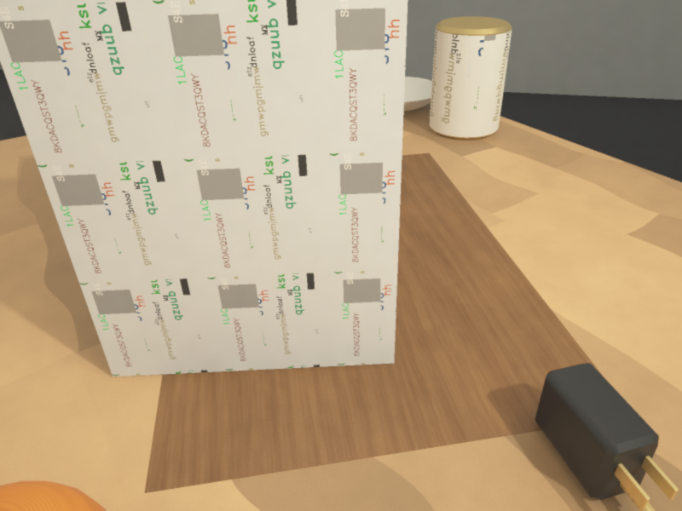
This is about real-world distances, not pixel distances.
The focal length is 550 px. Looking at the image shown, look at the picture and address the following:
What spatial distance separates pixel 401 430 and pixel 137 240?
153 millimetres

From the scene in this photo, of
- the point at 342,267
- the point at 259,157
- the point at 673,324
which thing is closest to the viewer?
the point at 259,157

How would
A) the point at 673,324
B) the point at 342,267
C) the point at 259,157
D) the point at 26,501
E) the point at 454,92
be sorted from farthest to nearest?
the point at 454,92 > the point at 673,324 > the point at 342,267 > the point at 259,157 > the point at 26,501

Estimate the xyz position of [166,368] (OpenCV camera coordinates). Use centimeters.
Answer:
(-9.4, 6.1, 29.6)

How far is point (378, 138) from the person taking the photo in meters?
0.229

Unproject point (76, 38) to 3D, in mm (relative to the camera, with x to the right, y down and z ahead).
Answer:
(-98, -81, 203)

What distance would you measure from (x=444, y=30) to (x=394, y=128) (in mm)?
353

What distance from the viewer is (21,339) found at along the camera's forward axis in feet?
1.072

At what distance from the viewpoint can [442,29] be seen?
1.744 ft

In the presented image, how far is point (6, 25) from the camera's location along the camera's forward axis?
0.654 ft

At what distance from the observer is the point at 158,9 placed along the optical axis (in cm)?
19.9

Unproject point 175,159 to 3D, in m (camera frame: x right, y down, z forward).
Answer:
(-0.070, -0.041, 0.230)

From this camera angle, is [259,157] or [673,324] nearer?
[259,157]

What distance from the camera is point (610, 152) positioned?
2.202 meters

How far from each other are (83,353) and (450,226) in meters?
0.269

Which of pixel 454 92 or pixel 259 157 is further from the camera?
pixel 454 92

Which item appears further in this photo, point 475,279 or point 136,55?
point 475,279

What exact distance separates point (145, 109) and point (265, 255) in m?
0.083

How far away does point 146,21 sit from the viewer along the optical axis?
7.90 inches

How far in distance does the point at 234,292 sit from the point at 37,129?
11.0cm

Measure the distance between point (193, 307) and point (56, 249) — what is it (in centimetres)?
20.0

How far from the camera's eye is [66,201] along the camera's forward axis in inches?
9.41

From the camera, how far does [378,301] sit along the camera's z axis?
277 mm
